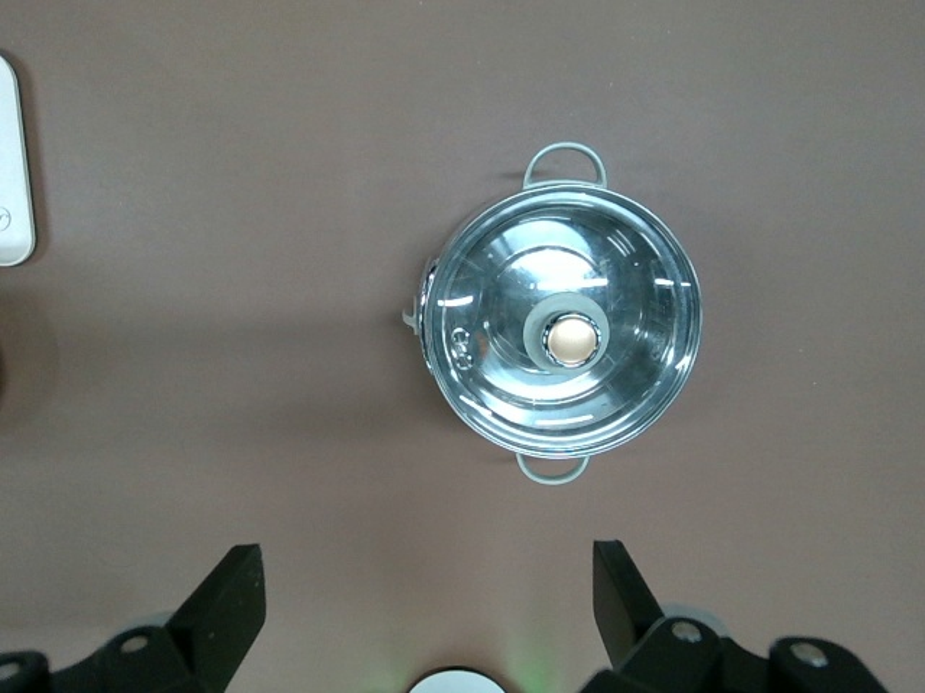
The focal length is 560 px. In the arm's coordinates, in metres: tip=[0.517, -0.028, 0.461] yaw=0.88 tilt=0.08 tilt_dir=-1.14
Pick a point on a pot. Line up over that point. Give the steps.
Pot: pixel (564, 338)
Spot straight below the gripper: (463, 346)
Error right in the image ≈ 0.080 m
Error up in the image ≈ 0.013 m
Image right, in the arm's axes = (cos(yaw), sin(yaw)) = (cos(0.88), sin(0.88)) = (0.637, 0.771)
Image up, in the arm's axes = (-sin(yaw), cos(yaw)) = (-0.771, 0.637)
Move = error right × image right + error up × image up = 0.080 × (0.637, 0.771) + 0.013 × (-0.771, 0.637) = (0.041, 0.070) m
New position = tip + move = (0.517, -0.028) + (0.041, 0.070) = (0.558, 0.042) m
Distance to move = √(0.041² + 0.070²) = 0.081 m
Lined up to begin with (within 0.02 m)? 0.081 ≥ 0.02, so no
